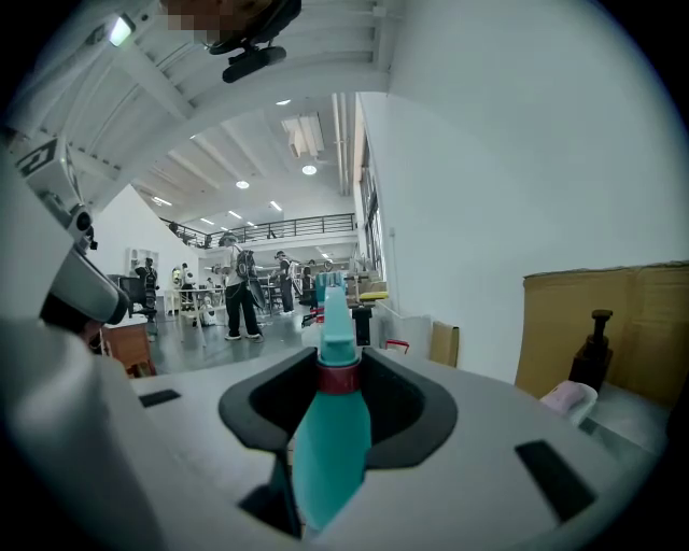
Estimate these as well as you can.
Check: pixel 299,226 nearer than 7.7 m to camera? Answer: Yes.
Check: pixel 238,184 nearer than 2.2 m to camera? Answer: No.
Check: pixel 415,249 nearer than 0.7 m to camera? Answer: No.
